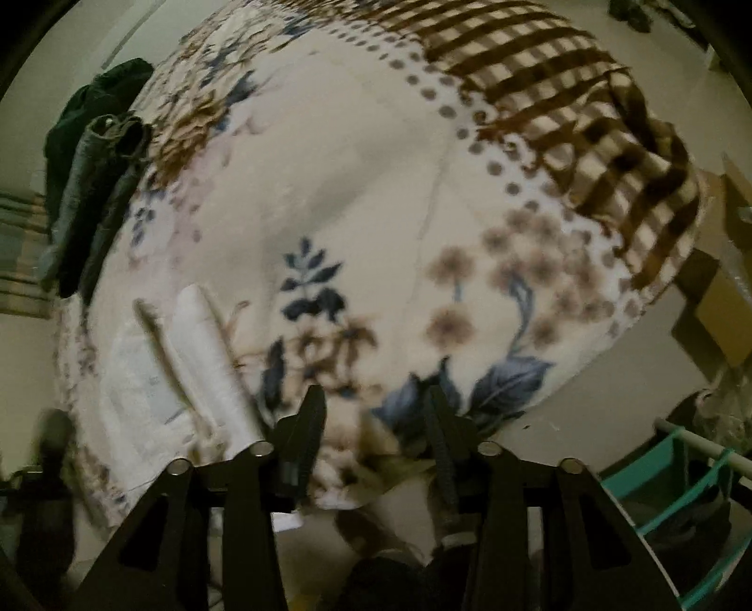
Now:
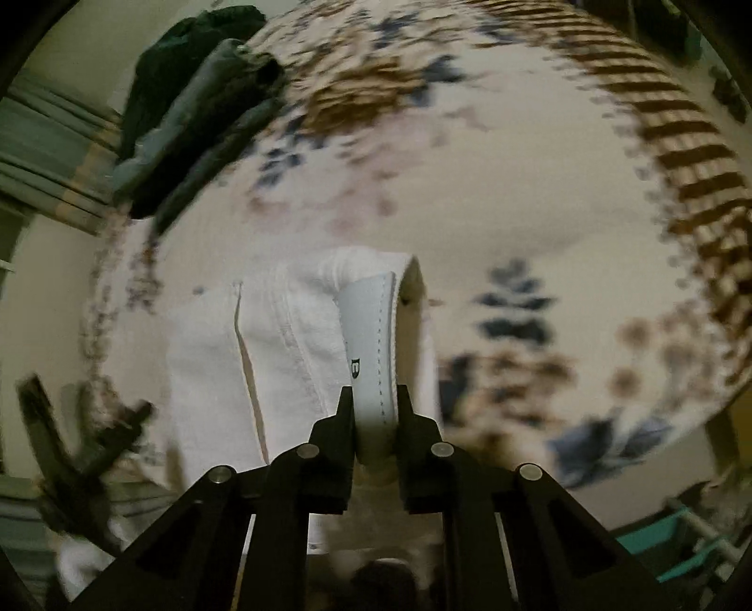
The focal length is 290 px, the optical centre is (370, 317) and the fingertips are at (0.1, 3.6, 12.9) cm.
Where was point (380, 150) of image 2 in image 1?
[191, 187]
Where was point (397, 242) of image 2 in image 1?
[206, 263]
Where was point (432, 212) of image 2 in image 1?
[223, 227]
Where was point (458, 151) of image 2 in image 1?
[242, 161]
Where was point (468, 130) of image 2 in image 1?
[251, 138]
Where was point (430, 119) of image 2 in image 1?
[223, 142]
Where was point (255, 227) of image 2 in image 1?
[133, 282]
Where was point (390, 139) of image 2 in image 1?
[197, 174]
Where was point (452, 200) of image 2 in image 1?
[239, 208]
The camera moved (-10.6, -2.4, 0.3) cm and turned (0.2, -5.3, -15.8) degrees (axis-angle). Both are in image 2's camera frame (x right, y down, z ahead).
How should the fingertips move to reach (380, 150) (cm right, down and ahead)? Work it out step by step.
Match in image 1: (191, 187)
Lens distortion: too large to triangulate
Depth ≈ 23.8 cm
Right of the camera ≈ 0.9 cm
Down from the camera ≈ -15.6 cm
From the fingertips = (right, down, depth) − fingertips = (0.9, -15.6, 23.8) − (0.1, 3.6, 12.9) = (0.8, -19.2, 10.9) cm
Is that point where the fingertips would close? no
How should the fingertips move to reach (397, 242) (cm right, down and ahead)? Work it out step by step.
Match in image 1: (206, 263)
Lens distortion: too large to triangulate
Depth ≈ 21.5 cm
Right of the camera ≈ 2.1 cm
Down from the camera ≈ -5.7 cm
From the fingertips = (right, down, depth) − fingertips = (2.1, -5.7, 21.5) − (0.1, 3.6, 12.9) = (2.0, -9.3, 8.6) cm
Is that point where the fingertips would close? no
